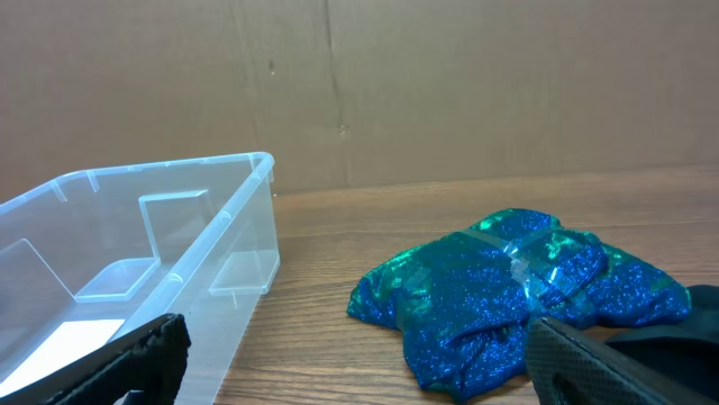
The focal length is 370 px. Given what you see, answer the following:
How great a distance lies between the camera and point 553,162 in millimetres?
603

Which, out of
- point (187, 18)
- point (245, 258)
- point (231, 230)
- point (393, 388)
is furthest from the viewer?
point (187, 18)

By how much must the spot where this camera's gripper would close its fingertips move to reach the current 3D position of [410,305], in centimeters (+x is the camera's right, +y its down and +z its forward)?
(4.6, 5.3, 21.3)

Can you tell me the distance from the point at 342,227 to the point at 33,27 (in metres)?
0.606

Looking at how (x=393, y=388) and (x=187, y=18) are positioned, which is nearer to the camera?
(x=393, y=388)

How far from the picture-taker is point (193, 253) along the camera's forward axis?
9.64 inches

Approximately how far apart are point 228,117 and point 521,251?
20.07 inches

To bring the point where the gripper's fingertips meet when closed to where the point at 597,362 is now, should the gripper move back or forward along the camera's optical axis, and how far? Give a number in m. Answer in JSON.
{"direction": "back", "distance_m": 0.027}

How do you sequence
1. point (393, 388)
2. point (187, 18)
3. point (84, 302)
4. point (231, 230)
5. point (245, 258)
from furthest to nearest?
point (187, 18) → point (84, 302) → point (245, 258) → point (231, 230) → point (393, 388)

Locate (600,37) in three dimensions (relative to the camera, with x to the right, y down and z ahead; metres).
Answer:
(0.353, -0.236, 0.522)

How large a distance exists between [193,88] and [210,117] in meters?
0.053

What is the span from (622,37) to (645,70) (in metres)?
0.062

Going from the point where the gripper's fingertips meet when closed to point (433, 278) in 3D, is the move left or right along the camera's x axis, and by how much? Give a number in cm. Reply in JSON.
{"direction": "right", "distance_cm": 6.8}

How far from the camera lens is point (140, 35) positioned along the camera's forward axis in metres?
0.582

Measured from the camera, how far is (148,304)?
208mm

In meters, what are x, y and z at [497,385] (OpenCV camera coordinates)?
(0.104, 0.136, 0.268)

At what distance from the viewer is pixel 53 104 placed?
0.645 meters

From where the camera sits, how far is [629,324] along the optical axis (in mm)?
286

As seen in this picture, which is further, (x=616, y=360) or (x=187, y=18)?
(x=187, y=18)

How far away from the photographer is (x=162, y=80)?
1.998 ft

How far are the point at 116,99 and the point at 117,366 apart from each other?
0.707 m

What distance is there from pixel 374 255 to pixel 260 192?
0.536 feet

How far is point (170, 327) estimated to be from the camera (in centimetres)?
8.7

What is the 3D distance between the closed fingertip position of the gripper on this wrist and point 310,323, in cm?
28.4

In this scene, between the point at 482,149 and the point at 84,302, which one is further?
the point at 482,149

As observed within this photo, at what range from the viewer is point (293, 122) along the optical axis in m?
0.618

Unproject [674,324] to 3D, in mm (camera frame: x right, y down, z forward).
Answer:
(250, 97, 283)
